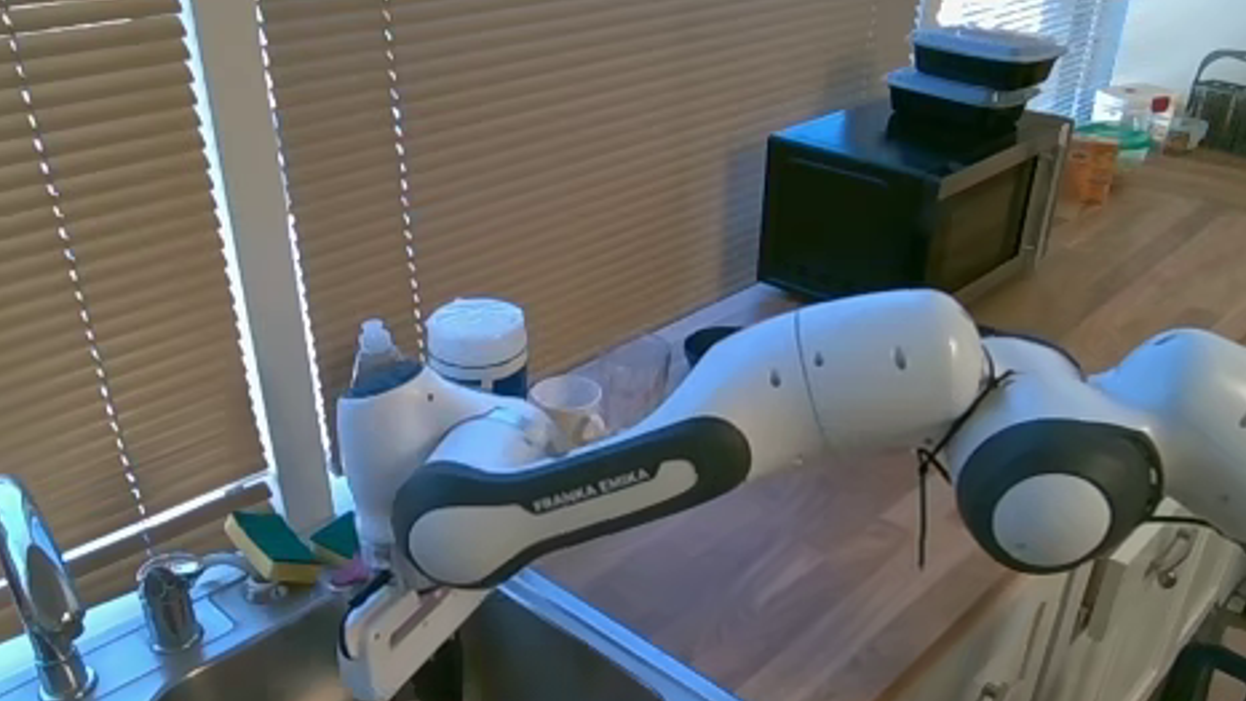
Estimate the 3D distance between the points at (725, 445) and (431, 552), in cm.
21.9
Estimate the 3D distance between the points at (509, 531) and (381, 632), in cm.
18.5
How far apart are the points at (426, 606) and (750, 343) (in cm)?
36.8
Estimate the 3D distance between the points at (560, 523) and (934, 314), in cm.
28.7
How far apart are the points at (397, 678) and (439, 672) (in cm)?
7.6
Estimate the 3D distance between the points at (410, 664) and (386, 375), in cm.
24.7
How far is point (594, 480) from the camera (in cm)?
72.8
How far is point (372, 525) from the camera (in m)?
0.869
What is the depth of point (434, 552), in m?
0.753
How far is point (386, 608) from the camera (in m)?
0.872
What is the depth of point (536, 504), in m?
0.738
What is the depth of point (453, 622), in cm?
95.5
